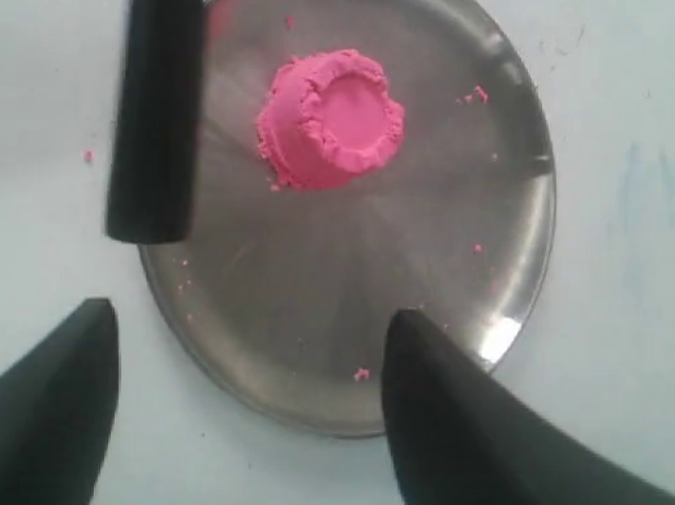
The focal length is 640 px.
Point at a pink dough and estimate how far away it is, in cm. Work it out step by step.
Pixel: (329, 124)
Endpoints: (258, 130), (403, 109)
Size in pixels = sqrt((403 - 258)^2 + (130 - 109)^2) = 147 px
Actual size ≈ 8.2 cm
Depth = focal length * actual size / size in pixels = 640 * 8.2 / 147 = 35.7 cm
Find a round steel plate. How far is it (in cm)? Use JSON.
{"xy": [286, 284], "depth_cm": 35.2}
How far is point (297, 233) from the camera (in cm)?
36.0
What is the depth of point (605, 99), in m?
0.472
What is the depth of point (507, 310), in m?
0.403
